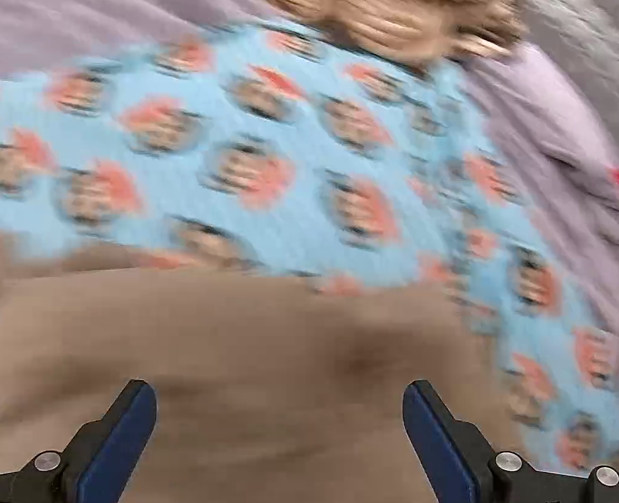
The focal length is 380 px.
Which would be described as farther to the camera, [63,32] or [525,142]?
[525,142]

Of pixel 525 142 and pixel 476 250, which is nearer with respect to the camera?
pixel 476 250

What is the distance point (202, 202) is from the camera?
0.33 meters

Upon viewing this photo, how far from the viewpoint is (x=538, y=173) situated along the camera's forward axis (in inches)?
19.22

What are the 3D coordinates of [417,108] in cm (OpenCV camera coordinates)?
(14.8, -19.7, 47.3)

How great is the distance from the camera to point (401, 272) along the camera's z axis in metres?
0.36

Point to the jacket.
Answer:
(251,447)

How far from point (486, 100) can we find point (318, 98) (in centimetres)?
29.8

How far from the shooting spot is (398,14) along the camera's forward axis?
471 millimetres

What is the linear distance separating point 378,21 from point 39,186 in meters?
0.49

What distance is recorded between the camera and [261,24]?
44.9 cm

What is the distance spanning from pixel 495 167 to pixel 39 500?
0.55m

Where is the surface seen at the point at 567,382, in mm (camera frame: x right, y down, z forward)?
(316, 147, 356)

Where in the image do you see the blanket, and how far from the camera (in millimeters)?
(166,154), 348 millimeters

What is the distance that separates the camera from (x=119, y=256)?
10.88 inches

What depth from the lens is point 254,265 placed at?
1.042ft

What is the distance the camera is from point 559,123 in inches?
20.89

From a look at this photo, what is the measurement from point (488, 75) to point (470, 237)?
0.34m

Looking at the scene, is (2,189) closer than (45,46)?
Yes
